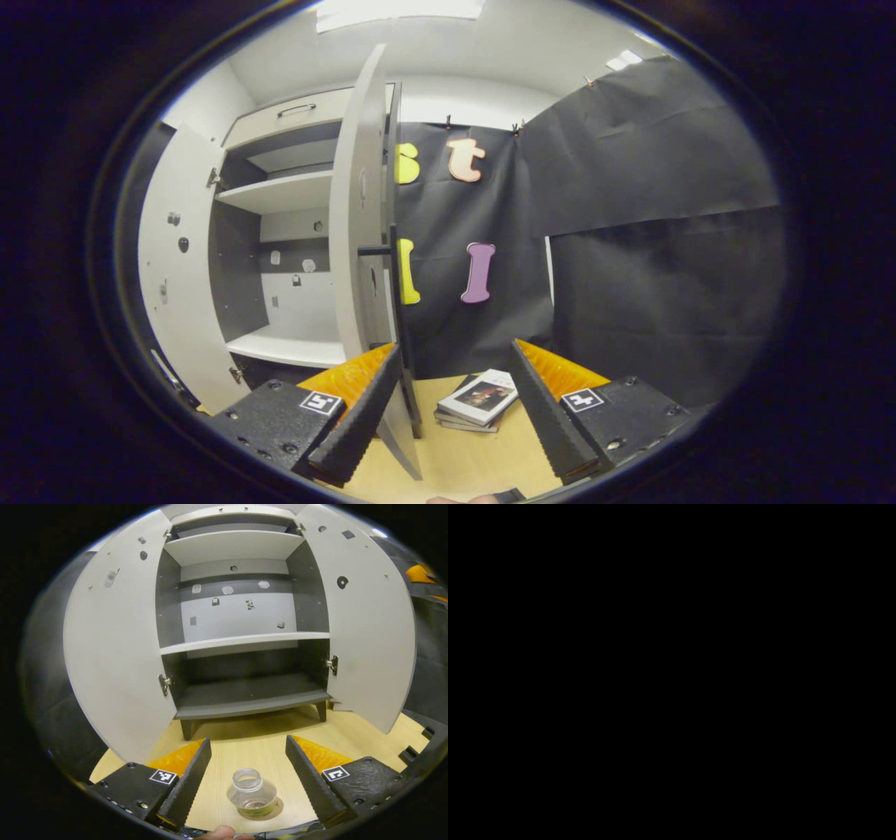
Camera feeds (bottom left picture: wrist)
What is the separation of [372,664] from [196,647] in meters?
0.37

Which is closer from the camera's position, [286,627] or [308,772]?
[308,772]

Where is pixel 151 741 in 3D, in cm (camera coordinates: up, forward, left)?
(-15.8, 25.1, 15.5)

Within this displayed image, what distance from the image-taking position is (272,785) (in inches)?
8.89

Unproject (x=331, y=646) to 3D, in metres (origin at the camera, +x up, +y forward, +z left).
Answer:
(0.078, 0.305, -0.274)

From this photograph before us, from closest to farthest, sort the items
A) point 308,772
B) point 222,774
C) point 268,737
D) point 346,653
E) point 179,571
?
point 308,772, point 346,653, point 222,774, point 268,737, point 179,571

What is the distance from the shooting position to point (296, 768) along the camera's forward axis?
0.294 feet

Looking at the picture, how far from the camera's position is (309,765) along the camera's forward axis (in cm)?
7.2

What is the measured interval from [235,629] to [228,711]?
387 mm

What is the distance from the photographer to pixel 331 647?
308mm

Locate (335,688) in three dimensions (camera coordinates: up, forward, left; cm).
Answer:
(-5.0, 30.2, -28.2)

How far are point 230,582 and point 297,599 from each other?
28.7 cm

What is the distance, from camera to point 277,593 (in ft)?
1.71

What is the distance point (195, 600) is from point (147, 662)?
0.40 metres

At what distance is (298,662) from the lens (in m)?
0.54

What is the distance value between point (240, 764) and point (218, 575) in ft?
2.49

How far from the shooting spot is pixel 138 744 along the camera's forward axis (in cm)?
20.6

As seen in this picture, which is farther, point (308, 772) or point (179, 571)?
point (179, 571)

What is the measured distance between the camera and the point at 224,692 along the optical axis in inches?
18.60

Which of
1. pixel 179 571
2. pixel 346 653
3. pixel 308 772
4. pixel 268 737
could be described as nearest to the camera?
pixel 308 772

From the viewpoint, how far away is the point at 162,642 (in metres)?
0.40

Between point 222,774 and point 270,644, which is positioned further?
point 270,644

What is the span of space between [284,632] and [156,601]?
1.675 feet
